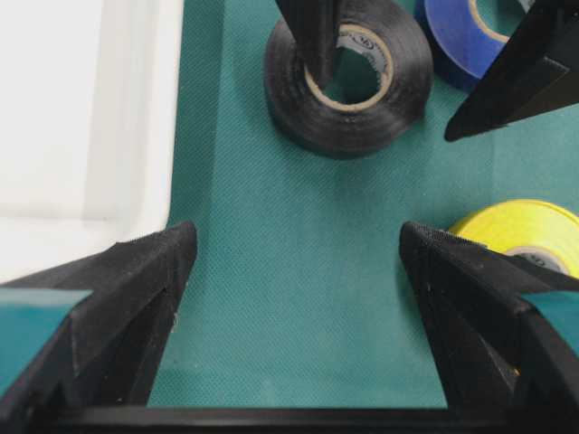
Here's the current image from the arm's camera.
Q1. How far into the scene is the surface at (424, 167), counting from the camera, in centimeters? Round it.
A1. 25

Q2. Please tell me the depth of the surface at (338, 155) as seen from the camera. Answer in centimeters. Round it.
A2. 24

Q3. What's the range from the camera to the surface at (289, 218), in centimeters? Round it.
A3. 25

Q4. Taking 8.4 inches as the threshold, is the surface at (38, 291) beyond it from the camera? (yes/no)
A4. No

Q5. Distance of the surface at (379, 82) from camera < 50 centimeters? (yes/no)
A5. Yes

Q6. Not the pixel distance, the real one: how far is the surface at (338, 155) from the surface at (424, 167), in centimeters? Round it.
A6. 4

